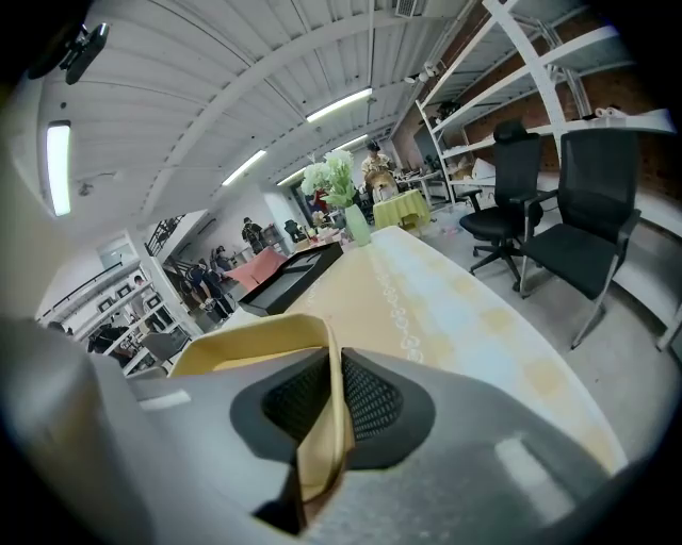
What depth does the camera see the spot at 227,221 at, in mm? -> Around 4779 millimeters.
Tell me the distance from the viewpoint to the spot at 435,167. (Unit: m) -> Around 2.801 meters.
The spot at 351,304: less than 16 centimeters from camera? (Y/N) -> N.
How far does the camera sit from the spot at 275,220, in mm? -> Around 4971 millimeters.
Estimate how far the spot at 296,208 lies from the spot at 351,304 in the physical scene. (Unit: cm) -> Around 607.8 centimeters.
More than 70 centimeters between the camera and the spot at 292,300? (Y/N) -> N.
